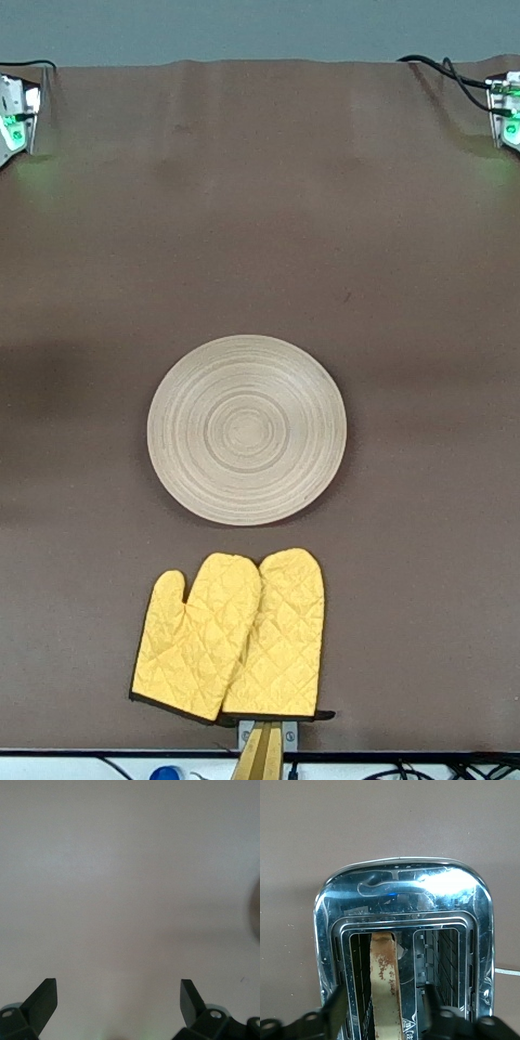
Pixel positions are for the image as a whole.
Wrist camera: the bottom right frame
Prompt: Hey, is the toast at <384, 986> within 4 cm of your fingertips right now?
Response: yes

